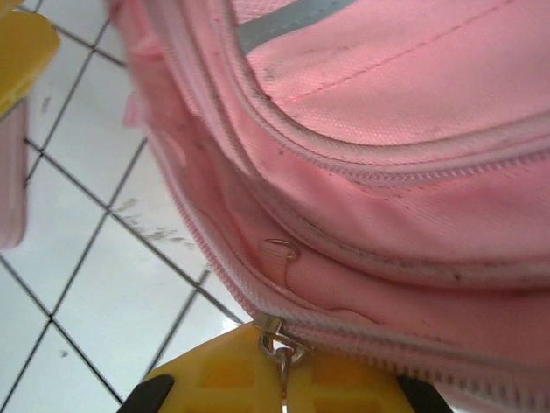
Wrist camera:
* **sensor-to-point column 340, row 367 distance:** 6.8 cm
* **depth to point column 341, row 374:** 6.5 cm
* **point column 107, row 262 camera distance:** 25.5 cm
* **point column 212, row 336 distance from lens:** 21.3 cm
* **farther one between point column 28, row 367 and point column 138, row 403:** point column 28, row 367
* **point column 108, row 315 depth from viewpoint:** 24.8 cm
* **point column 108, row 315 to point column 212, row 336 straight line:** 8.8 cm
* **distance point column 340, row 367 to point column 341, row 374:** 0.3 cm
